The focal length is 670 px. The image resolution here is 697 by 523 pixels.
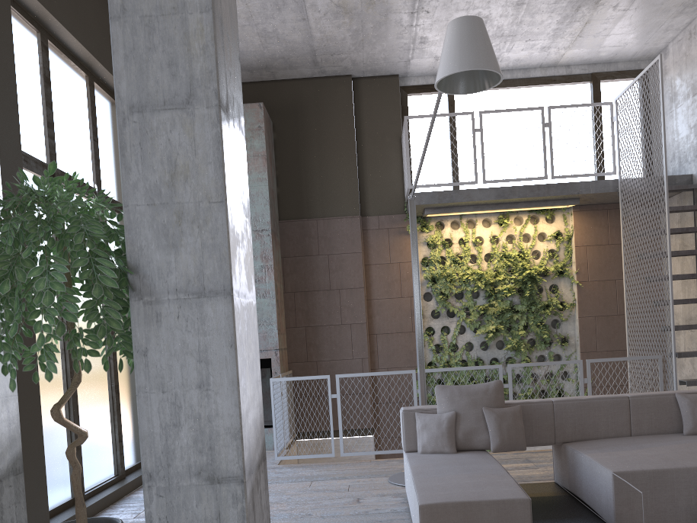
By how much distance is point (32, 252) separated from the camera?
2480 mm

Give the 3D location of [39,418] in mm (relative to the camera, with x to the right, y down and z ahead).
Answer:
(-2310, 1170, 4905)

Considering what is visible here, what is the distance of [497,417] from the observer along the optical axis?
5083 millimetres

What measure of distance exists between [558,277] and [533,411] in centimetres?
474

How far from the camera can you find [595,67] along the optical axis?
32.9 ft

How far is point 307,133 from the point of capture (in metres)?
9.84

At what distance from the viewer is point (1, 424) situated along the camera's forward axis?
2.92m

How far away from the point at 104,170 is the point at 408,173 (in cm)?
374

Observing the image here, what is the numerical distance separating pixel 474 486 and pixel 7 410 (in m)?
2.63

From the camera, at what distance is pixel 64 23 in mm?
6231

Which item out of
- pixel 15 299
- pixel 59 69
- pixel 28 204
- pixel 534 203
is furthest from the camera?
pixel 534 203

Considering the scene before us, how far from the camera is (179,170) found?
2.66 m

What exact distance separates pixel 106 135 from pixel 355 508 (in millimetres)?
4806

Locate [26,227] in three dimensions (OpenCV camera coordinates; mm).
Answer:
(-1259, -127, 2677)

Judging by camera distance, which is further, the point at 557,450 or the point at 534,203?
the point at 534,203

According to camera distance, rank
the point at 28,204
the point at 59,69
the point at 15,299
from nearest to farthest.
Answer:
the point at 15,299 < the point at 28,204 < the point at 59,69

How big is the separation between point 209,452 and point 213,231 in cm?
86

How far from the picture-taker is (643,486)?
4.15m

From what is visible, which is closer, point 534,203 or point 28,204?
point 28,204

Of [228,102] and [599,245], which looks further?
[599,245]

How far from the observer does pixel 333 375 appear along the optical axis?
943 cm

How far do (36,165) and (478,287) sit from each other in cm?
603

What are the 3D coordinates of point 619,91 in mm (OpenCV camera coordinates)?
(3906, -2419, 10012)
